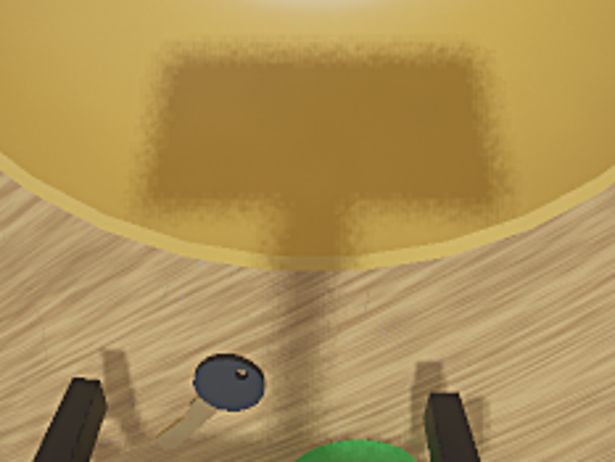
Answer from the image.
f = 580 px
Operator: Distance between the key near 217,394 and the point at 286,246 please
A rough figure will do. Don't use digits.
Robot: Four inches.
Operator: how far the point at 130,286 from the point at 196,444
A rough figure will do. Don't use digits.
Robot: Three inches.
Operator: Would you say the key near 217,394 lies more than 4 inches from where the camera is? Yes or no?
Robot: Yes.
Operator: I want to know how far the point at 310,429 is from the point at 262,307. A rough figure will do. Don't use digits.
Robot: Two inches.
Operator: At what distance from the camera does the point at 399,304 appear? A rough figure will do. Don't use digits.
Robot: Six inches.
Operator: Of the point at 262,307 and the point at 196,444, which sits deeper in the scene?
Robot: The point at 196,444.
Operator: is the point at 476,386 closer than 20 inches to the camera
Yes or no?
Robot: Yes.
Operator: Let me know how far beyond the point at 286,246 the point at 310,429 sits along the viewing direction. A rough figure will do. Don't use digits.
Robot: Three inches.
